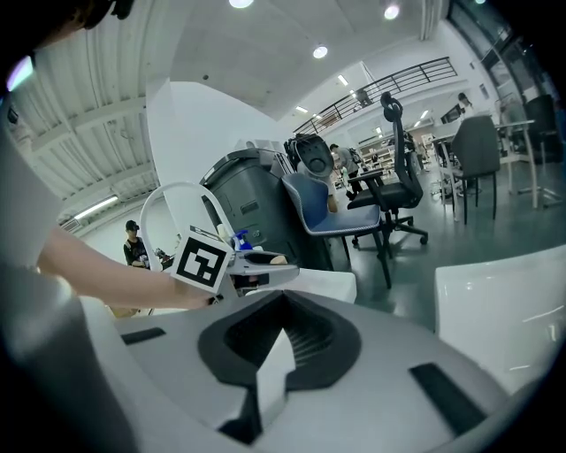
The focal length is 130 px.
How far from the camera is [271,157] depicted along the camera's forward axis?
0.754 meters

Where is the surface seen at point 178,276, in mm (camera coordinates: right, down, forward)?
(-128, 64, 130)

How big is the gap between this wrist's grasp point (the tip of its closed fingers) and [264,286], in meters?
0.096

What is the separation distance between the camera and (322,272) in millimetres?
273

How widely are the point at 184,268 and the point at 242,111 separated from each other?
3.044 metres

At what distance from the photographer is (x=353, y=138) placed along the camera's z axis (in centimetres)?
405.7

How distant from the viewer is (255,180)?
0.692 meters

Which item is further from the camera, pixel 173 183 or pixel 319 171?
pixel 319 171

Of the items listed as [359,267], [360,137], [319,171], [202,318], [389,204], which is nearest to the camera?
[202,318]

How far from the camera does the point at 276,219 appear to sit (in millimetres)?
730

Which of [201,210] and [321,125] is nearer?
[201,210]

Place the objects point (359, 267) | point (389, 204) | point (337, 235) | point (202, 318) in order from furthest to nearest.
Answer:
point (359, 267) > point (389, 204) > point (337, 235) > point (202, 318)

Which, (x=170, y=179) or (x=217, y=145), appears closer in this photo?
(x=170, y=179)

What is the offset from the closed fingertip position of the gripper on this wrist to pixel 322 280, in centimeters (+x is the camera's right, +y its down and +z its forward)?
(8.5, 6.3, 14.9)

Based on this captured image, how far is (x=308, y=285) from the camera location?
26.4 cm

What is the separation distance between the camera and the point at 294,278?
0.218 m

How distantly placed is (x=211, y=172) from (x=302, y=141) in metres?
0.897

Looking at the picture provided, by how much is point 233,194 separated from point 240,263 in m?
0.639

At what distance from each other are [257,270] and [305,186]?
0.764 metres

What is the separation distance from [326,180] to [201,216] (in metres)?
1.065

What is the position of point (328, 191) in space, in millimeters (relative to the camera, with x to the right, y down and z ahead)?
(355, -259, 1018)

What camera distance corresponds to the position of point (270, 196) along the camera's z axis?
720mm

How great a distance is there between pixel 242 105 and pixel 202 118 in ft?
4.489

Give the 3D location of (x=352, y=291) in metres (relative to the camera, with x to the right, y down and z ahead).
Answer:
(0.127, 0.126, 0.215)

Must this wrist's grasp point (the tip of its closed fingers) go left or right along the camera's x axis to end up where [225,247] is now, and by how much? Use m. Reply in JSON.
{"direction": "left", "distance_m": 0.065}

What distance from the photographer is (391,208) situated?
793mm

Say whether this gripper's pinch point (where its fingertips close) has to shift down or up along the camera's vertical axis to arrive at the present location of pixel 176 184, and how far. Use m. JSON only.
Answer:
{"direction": "up", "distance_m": 0.146}
